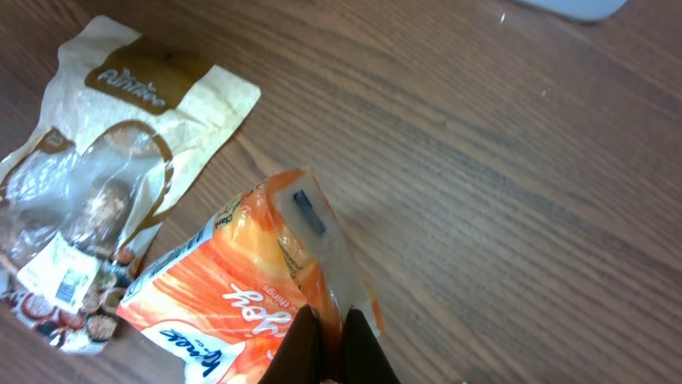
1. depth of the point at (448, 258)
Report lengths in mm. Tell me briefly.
Approximately 249 millimetres.
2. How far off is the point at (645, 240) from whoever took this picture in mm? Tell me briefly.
That's 243 millimetres.
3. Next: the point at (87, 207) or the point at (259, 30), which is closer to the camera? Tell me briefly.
The closer one is the point at (87, 207).
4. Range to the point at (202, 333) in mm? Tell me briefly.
Maybe 115 millimetres.
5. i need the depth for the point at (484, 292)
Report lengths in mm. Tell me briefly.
244 millimetres.
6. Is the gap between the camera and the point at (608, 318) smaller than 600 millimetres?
yes
